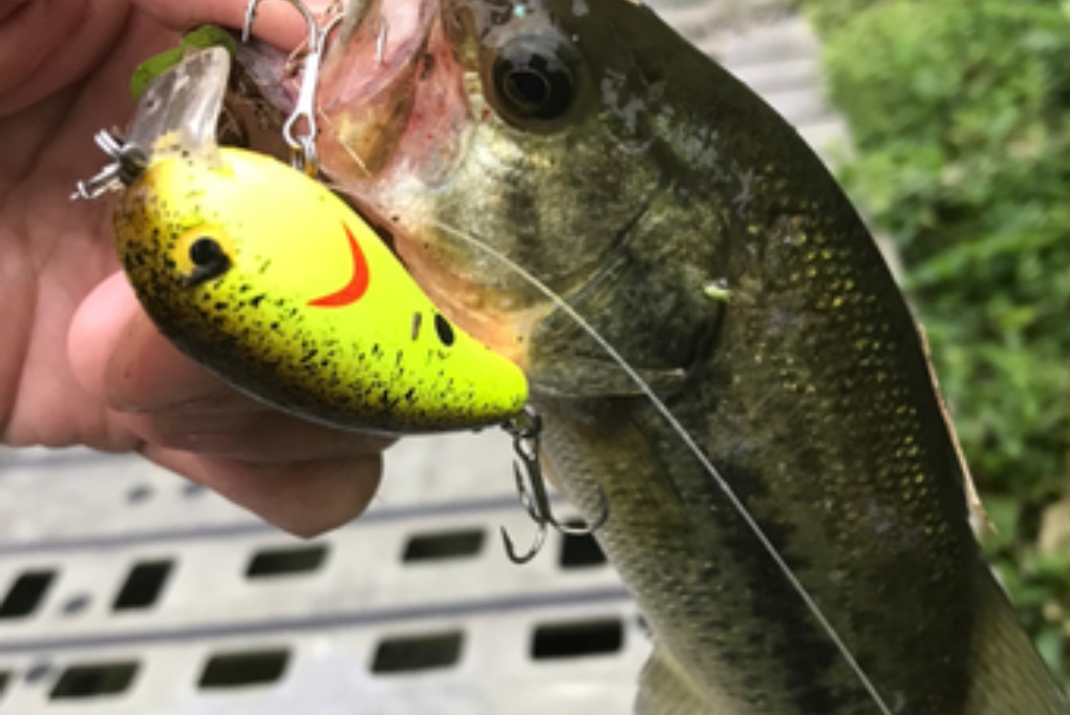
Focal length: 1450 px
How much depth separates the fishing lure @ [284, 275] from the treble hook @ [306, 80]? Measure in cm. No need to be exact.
4

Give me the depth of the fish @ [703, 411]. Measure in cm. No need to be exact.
23

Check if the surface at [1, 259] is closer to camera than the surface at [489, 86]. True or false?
false

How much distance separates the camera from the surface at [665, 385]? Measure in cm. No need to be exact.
23

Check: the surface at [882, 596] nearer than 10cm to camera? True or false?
false

